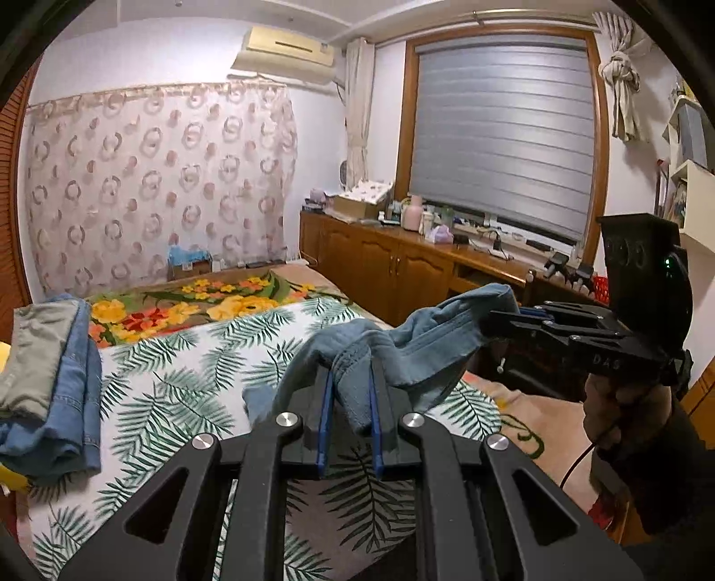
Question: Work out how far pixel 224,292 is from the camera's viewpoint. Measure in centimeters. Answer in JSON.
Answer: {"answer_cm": 118.2}

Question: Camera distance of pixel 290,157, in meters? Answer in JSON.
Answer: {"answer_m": 1.958}

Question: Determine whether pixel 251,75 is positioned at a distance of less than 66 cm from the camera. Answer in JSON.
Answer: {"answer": false}

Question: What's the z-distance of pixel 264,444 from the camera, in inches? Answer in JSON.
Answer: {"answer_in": 2.5}

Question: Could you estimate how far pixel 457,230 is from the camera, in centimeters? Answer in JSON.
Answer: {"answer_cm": 166.4}

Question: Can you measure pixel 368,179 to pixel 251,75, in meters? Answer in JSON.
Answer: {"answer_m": 1.306}

